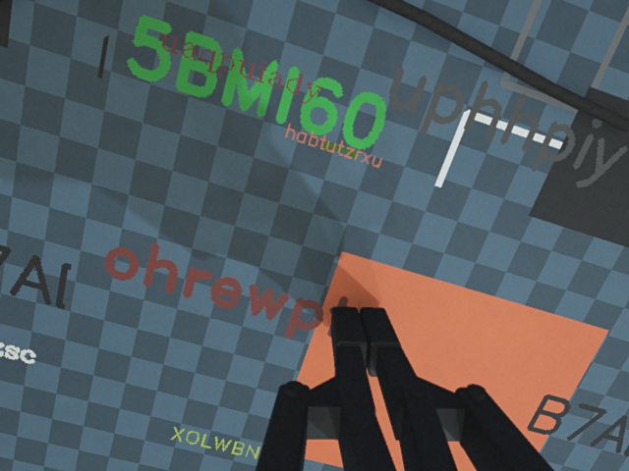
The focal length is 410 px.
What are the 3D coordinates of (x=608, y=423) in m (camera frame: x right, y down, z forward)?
(0.126, 0.081, 0.175)

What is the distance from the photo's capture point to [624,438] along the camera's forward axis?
17.7cm

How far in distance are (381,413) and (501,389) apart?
51 millimetres

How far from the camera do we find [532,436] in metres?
0.176

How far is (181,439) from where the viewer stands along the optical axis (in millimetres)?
172

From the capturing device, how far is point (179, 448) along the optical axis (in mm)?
174

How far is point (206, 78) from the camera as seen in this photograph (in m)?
0.133

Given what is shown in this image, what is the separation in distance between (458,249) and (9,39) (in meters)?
0.165

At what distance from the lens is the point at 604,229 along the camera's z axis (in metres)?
0.150

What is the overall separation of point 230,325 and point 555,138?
0.135m

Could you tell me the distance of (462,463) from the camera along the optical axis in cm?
17.9

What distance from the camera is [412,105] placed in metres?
0.137

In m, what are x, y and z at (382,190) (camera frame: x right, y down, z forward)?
(0.024, -0.016, 0.144)

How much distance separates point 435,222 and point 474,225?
0.014 m

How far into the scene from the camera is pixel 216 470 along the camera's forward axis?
0.177 metres

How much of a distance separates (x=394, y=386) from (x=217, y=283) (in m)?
0.076

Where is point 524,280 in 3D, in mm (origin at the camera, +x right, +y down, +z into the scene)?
(80, 17, 155)
